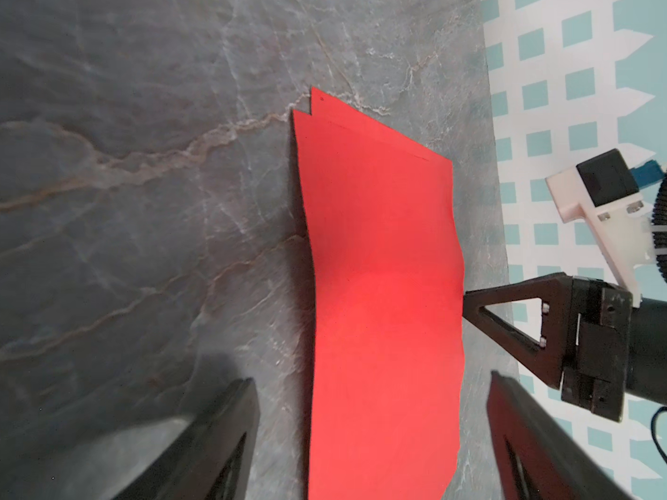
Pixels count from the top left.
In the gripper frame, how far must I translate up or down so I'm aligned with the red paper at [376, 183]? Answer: Up by 31 millimeters
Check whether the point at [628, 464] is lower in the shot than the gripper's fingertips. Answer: Yes
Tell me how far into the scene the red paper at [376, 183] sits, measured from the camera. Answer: 162 millimeters
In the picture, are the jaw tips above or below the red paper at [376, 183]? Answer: Below
